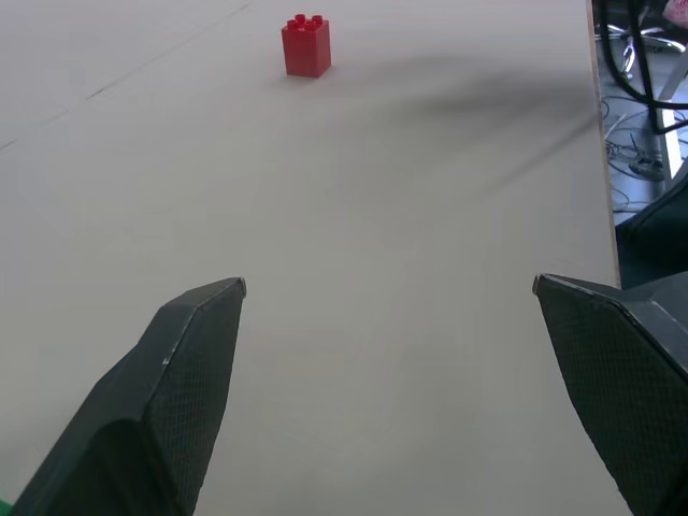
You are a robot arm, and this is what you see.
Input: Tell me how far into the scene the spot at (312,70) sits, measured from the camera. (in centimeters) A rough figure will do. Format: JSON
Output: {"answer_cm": 35}
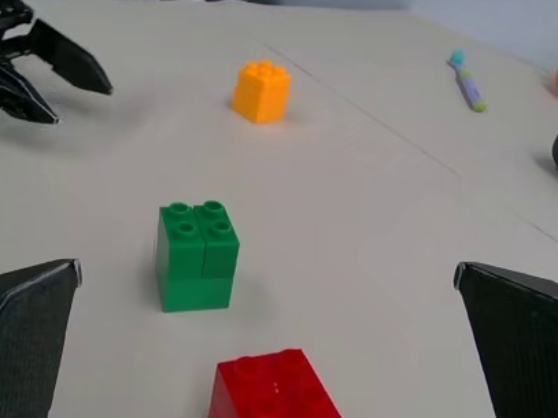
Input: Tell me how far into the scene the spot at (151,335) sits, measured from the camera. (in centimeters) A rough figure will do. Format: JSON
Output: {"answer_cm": 23}
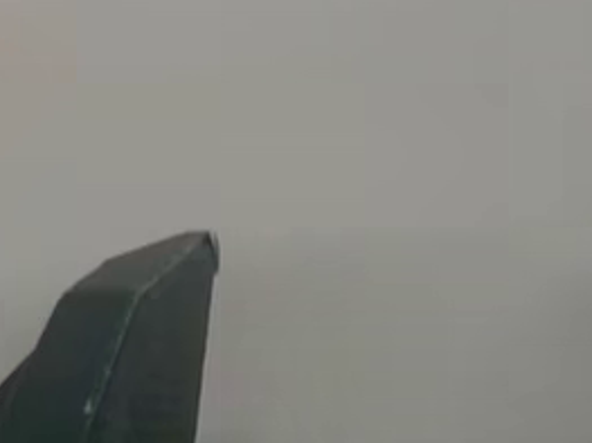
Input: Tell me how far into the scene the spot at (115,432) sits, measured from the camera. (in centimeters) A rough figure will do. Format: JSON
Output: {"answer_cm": 7}
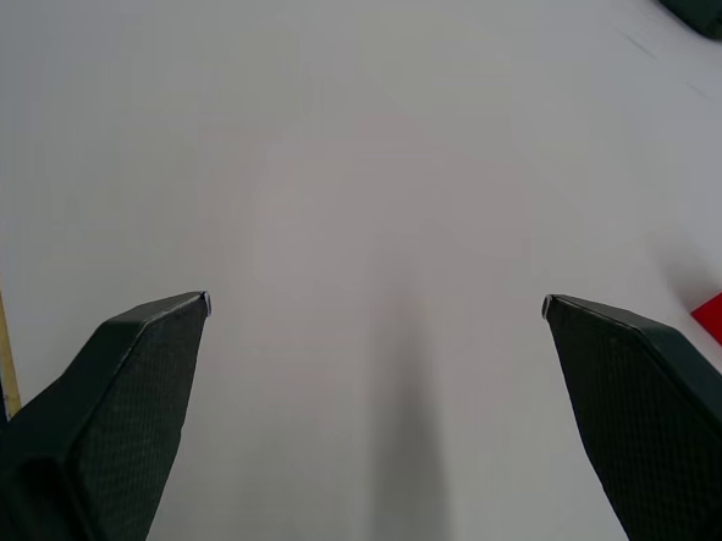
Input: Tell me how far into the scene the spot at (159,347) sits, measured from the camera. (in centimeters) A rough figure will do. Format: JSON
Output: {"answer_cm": 7}
